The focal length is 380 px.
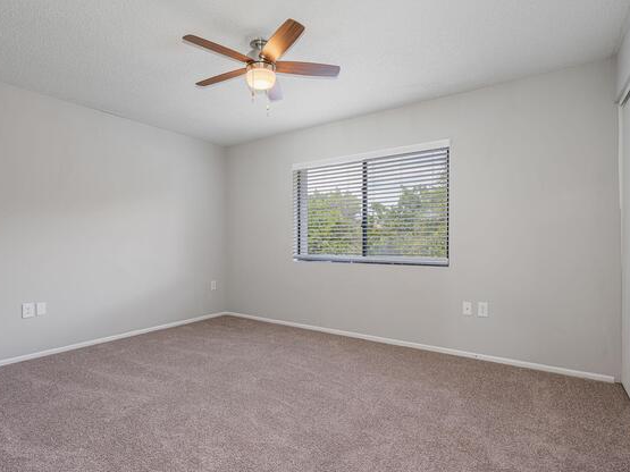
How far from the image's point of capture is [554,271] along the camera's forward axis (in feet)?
9.77

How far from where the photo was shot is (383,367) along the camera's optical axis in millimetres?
3090

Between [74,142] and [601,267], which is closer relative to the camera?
[601,267]

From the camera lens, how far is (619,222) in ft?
9.06

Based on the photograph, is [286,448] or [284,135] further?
[284,135]

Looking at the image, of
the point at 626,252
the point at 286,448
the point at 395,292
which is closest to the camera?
the point at 286,448

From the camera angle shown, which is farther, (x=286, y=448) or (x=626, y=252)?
(x=626, y=252)

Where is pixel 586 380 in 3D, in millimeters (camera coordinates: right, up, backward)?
(1936, -1036, -2797)

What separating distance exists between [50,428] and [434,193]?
11.0ft

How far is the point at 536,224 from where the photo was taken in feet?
9.99

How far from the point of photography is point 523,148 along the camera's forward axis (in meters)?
3.11

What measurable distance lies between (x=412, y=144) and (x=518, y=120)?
888mm

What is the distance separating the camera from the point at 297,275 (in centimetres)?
447

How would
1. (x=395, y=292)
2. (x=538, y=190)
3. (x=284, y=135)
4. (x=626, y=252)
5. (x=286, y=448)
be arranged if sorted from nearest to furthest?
1. (x=286, y=448)
2. (x=626, y=252)
3. (x=538, y=190)
4. (x=395, y=292)
5. (x=284, y=135)

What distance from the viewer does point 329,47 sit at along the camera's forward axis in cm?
257

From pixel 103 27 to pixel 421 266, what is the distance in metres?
3.08

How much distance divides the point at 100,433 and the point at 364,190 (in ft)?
10.2

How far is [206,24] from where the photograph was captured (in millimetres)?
2298

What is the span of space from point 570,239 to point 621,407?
1149mm

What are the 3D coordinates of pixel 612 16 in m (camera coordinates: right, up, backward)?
(1.73, 1.28, -2.29)

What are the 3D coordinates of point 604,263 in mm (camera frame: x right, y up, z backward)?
(2069, -199, -2807)

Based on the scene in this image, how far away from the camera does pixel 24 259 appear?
10.5 feet

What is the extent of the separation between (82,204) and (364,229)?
2838mm
